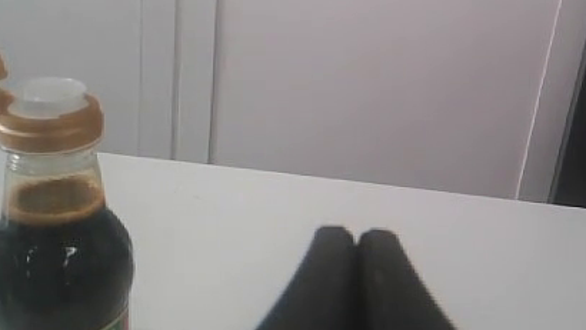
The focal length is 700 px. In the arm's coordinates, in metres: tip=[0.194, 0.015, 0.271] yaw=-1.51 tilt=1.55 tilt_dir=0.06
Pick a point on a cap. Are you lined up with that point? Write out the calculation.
Cap: at (50, 116)
Spot straight below the gripper: below the image
Error right in the image ≈ -0.118 m
Error up in the image ≈ 0.165 m
Image right, in the arm's axes = (cos(yaw), sin(yaw)) = (cos(-1.51), sin(-1.51)) = (0.061, -0.998)
Image up, in the arm's axes = (-sin(yaw), cos(yaw)) = (0.998, 0.061)
Move = error right × image right + error up × image up = -0.118 × (0.061, -0.998) + 0.165 × (0.998, 0.061) = (0.157, 0.128) m
Goal = tip + move = (0.194, 0.015) + (0.157, 0.128) = (0.351, 0.143) m
Length of the move = √(0.157² + 0.128²) = 0.203 m
Lined up (within 0.02 m)? 0.203 ≥ 0.02, so no
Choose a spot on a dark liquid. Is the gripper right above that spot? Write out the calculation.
Dark liquid: at (53, 267)
Spot straight below the gripper: below the image
Error right in the image ≈ -0.119 m
Error up in the image ≈ 0.156 m
Image right, in the arm's axes = (cos(yaw), sin(yaw)) = (cos(-1.51), sin(-1.51)) = (0.061, -0.998)
Image up, in the arm's axes = (-sin(yaw), cos(yaw)) = (0.998, 0.061)
Move = error right × image right + error up × image up = -0.119 × (0.061, -0.998) + 0.156 × (0.998, 0.061) = (0.148, 0.128) m
Goal = tip + move = (0.194, 0.015) + (0.148, 0.128) = (0.342, 0.143) m
Length of the move = √(0.148² + 0.128²) = 0.196 m
Lined up (within 0.02 m)? 0.196 ≥ 0.02, so no
